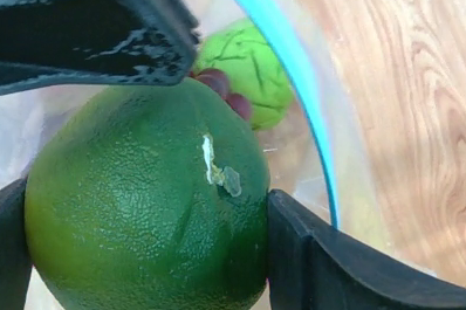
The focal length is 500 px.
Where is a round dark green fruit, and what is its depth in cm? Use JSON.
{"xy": [150, 208], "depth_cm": 11.3}
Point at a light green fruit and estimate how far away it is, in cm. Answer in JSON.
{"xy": [248, 66], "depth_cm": 32.9}
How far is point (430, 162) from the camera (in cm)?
35.8
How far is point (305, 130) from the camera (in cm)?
35.9
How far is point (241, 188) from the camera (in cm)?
12.3
